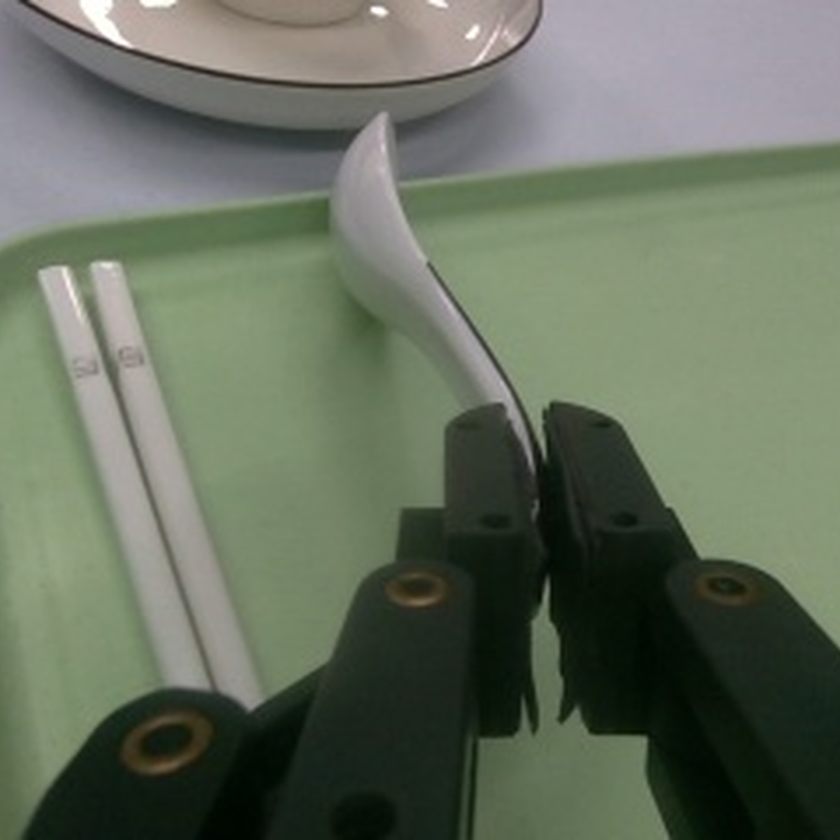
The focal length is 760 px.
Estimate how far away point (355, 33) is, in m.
0.262
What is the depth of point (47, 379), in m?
0.149
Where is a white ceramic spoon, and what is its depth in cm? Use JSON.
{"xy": [390, 278], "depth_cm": 14.3}
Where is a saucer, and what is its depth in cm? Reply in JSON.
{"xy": [414, 54], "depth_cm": 26.1}
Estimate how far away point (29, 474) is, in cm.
13.6
